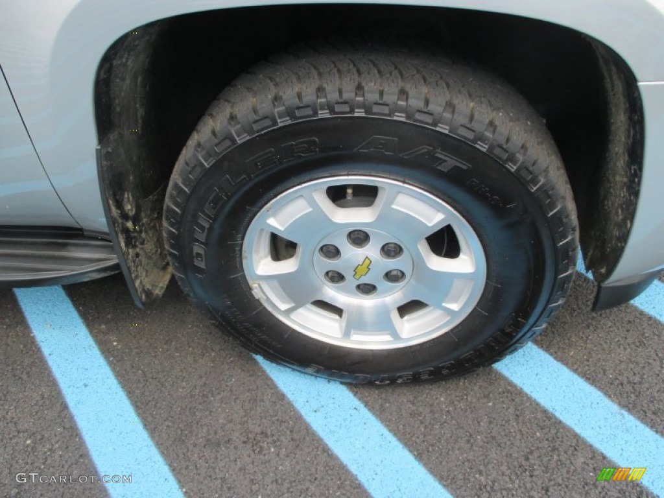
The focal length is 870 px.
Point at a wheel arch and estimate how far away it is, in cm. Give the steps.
Position in the image: (480, 37)
Edge pixels: (98, 113), (640, 105)
Size in pixels = sqrt((640 - 98)^2 + (113 - 105)^2) = 542 px
Physical size: about 100.9 cm
Depth = focal length * physical size / size in pixels = 870 * 100.9 / 542 = 162.0 cm
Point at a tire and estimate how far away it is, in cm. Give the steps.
Position in the image: (376, 191)
Edge pixels: (170, 188), (575, 241)
Size in pixels = sqrt((575 - 170)^2 + (241 - 188)^2) = 408 px
Physical size: about 72.1 cm
Depth = focal length * physical size / size in pixels = 870 * 72.1 / 408 = 153.7 cm
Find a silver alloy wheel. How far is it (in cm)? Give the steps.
Position in the image: (364, 261)
Edge pixels: (242, 248), (486, 277)
Size in pixels = sqrt((486 - 242)^2 + (277 - 248)^2) = 246 px
Physical size: about 45.8 cm
Depth = focal length * physical size / size in pixels = 870 * 45.8 / 246 = 162.0 cm
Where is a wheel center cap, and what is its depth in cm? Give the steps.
Position in the image: (362, 263)
Edge pixels: (313, 256), (412, 270)
Size in pixels = sqrt((412 - 313)^2 + (270 - 256)^2) = 100 px
Physical size: about 18.6 cm
Depth = focal length * physical size / size in pixels = 870 * 18.6 / 100 = 161.8 cm
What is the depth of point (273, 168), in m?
1.495
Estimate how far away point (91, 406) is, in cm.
178.7
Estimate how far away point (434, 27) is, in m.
1.585
